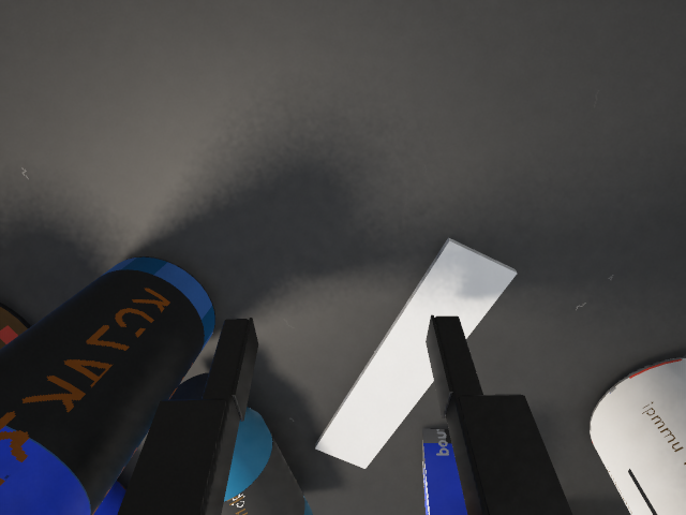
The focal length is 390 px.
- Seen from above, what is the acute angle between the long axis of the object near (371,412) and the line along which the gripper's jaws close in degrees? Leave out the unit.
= 65
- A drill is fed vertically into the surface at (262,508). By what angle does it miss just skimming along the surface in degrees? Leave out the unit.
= 44
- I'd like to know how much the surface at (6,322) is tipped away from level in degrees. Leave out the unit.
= 90
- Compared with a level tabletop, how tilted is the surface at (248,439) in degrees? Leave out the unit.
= 79
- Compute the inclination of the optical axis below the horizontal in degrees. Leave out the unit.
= 63
